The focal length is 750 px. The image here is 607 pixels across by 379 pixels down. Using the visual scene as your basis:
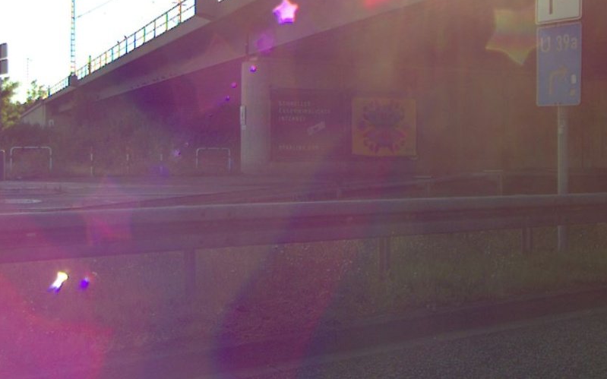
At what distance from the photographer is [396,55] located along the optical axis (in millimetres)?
34739

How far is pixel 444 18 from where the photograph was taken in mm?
24277

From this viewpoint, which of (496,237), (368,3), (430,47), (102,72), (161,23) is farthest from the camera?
(102,72)

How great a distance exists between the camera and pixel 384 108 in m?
33.8

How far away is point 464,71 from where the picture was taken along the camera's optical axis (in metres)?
36.3

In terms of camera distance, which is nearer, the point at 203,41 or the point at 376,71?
the point at 376,71

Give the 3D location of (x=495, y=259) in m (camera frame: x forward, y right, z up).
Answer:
(7.41, 1.77, -0.61)

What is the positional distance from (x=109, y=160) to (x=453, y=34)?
1420 cm

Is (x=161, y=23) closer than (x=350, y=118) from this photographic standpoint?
No

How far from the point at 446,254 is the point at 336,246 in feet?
3.73

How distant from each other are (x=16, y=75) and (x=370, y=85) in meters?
32.9

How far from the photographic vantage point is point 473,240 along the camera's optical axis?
29.3 feet

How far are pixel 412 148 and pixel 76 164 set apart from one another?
601 inches

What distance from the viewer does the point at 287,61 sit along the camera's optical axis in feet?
102

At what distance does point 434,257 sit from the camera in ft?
25.2

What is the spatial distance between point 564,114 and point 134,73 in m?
28.9

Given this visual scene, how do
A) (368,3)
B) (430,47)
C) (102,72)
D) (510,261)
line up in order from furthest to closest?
(102,72) > (430,47) > (368,3) > (510,261)

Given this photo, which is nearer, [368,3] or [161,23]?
[368,3]

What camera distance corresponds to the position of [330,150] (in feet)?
106

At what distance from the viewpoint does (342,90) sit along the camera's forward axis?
107 feet

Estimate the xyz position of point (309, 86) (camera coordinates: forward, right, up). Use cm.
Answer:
(3154, 21, 417)

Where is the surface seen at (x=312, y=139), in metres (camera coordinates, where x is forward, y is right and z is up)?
(31.86, 0.34, 2.05)

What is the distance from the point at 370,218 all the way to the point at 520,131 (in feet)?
111
